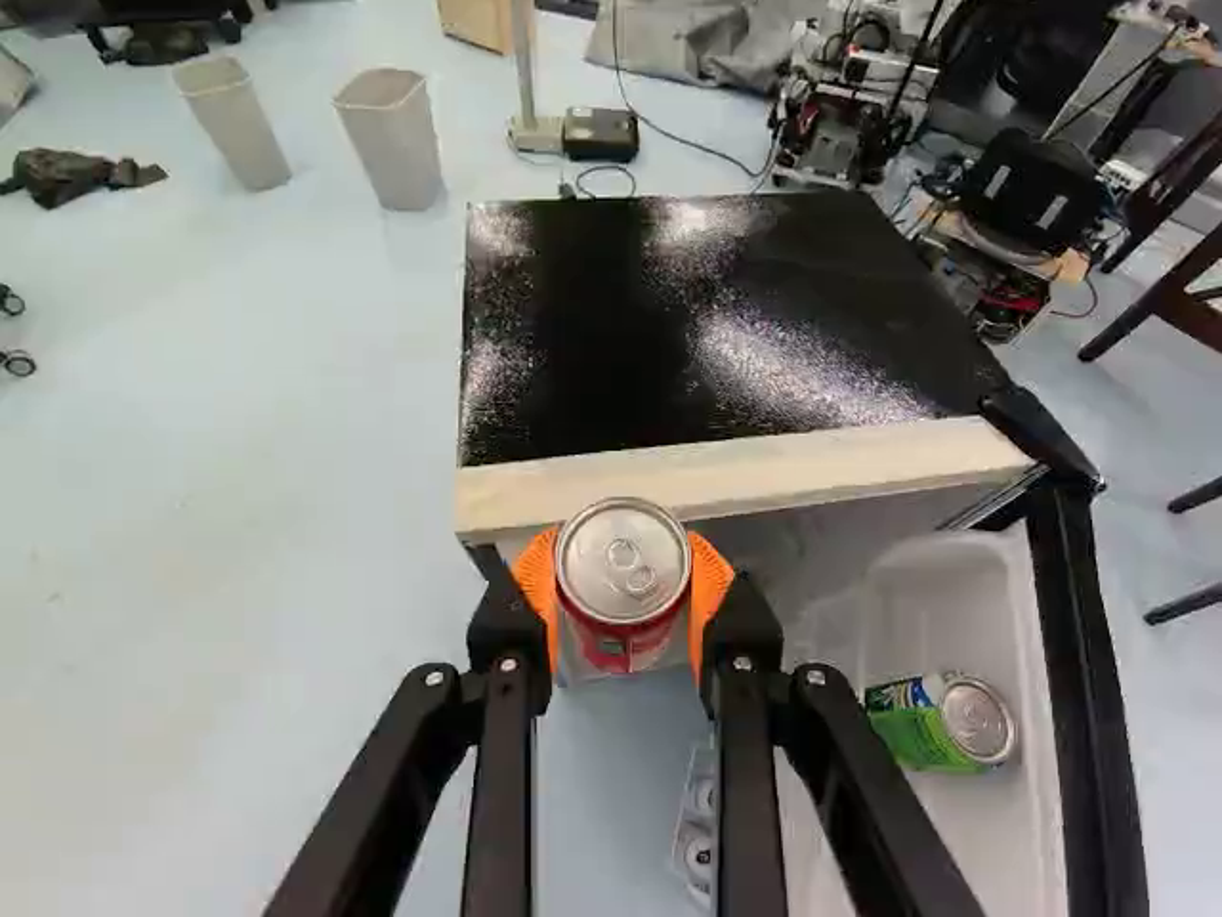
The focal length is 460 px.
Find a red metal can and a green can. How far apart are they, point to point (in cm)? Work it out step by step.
Red metal can: at (621, 553), depth ≈ 18.7 cm
Green can: at (940, 721), depth ≈ 30.5 cm
Offset across the image ≈ 25.2 cm
Depth offset = 30.5 - 18.7 = 11.8 cm
Total distance = √(offset across the image² + depth offset²) = √(25.2² + 11.8²) = 27.8 cm
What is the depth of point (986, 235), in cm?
130.3
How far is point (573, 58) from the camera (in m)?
2.872
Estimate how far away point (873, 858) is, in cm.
8.7
